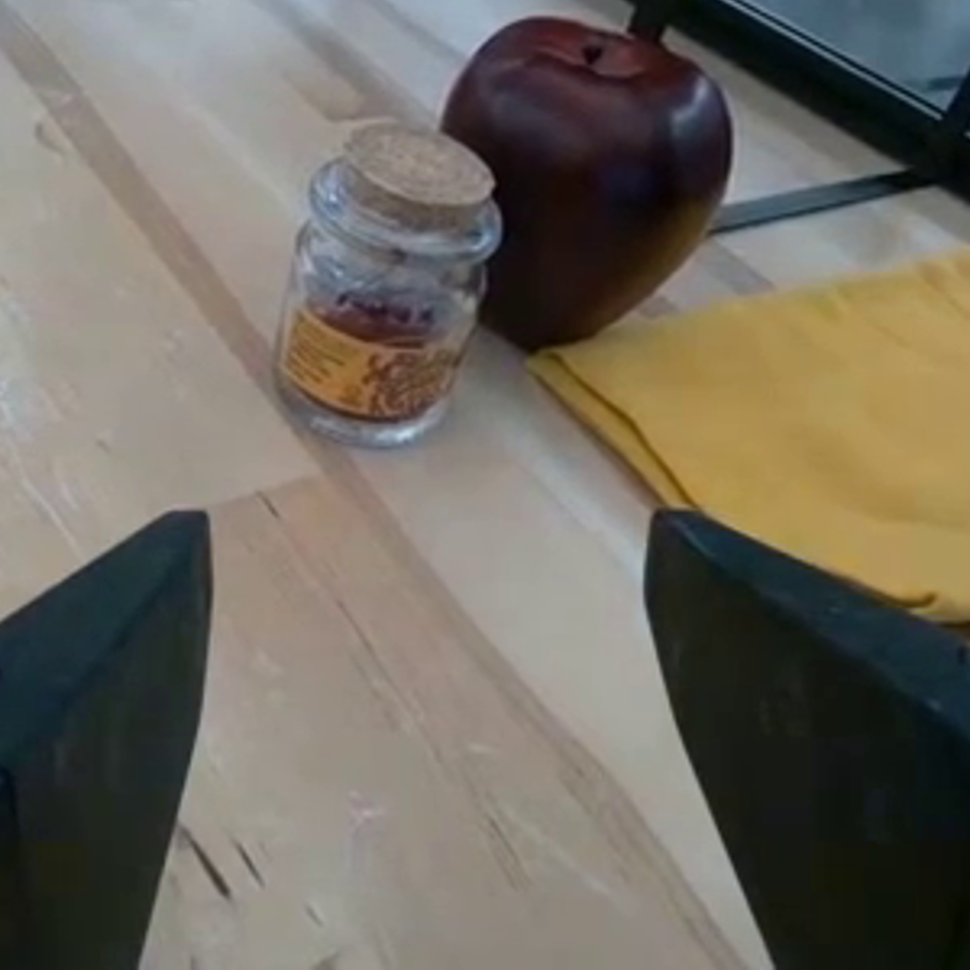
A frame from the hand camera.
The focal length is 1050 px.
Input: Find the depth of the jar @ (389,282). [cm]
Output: 20.4 cm.
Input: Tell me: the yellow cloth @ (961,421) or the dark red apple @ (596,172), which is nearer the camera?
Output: The dark red apple.
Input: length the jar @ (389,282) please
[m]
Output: 0.066 m.
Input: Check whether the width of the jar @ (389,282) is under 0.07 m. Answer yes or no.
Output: Yes.
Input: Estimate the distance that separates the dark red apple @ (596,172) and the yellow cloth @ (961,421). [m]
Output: 0.129 m.
